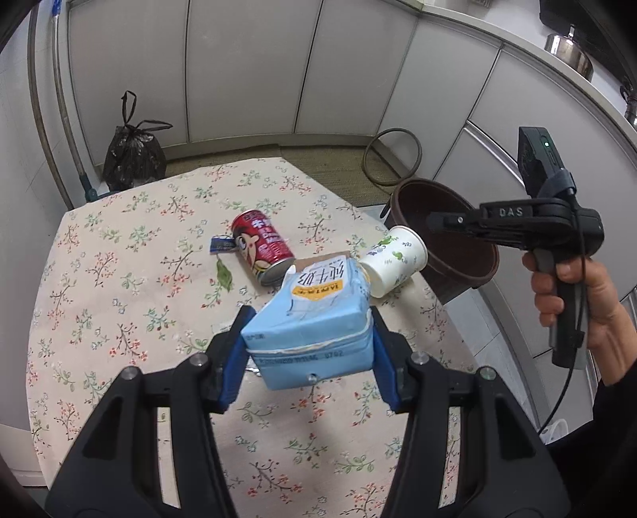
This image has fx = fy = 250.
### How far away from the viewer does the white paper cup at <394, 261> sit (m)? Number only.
0.266

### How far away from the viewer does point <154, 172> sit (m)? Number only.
0.590

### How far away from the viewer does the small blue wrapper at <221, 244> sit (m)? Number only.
0.309

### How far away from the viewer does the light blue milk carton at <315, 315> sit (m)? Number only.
0.091

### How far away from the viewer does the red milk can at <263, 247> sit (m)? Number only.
0.267

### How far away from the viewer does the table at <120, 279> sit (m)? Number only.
0.245

